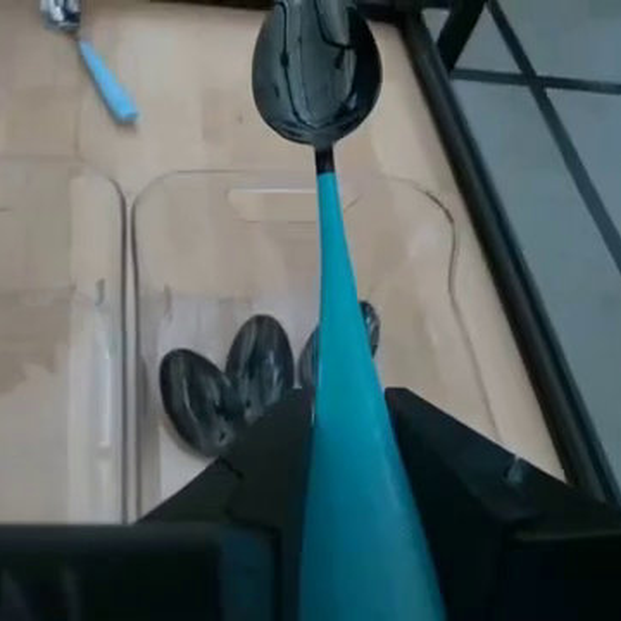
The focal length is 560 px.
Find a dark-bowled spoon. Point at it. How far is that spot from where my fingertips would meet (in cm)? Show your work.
Where the fingertips would meet: pixel (347, 408), depth ≈ 10.9 cm
Dark-bowled spoon: pixel (202, 404), depth ≈ 29.9 cm
Forward = object depth - fingertip depth = 29.9 - 10.9 = 19.0 cm
Right of the fingertips ≈ -5.9 cm
Down from the fingertips ≈ 3.1 cm
Distance = √(forward² + right² + down²) = √(19.0² + (-5.9)² + 3.1²) = 20.1 cm
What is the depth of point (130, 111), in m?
0.413
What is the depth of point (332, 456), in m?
0.082
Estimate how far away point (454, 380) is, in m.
0.367
